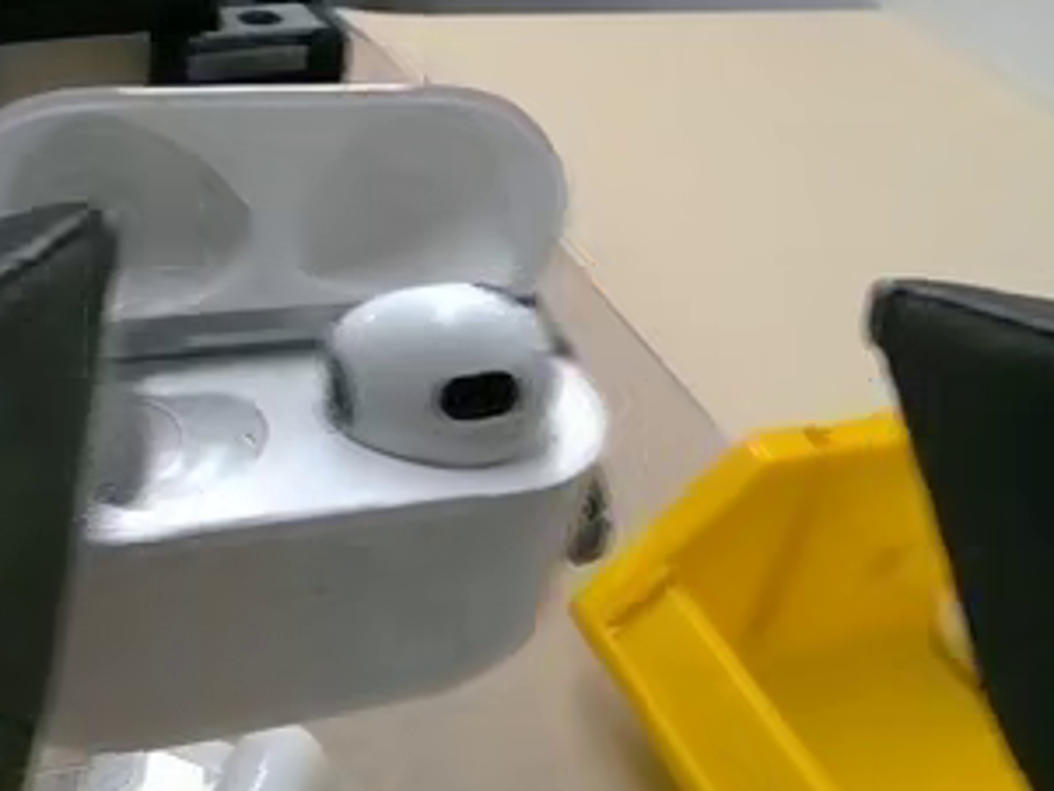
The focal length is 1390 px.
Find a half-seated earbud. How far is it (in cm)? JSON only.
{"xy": [446, 358], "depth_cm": 11.2}
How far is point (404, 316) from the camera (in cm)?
11.3
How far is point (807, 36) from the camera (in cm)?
84.0
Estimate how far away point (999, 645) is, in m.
0.084
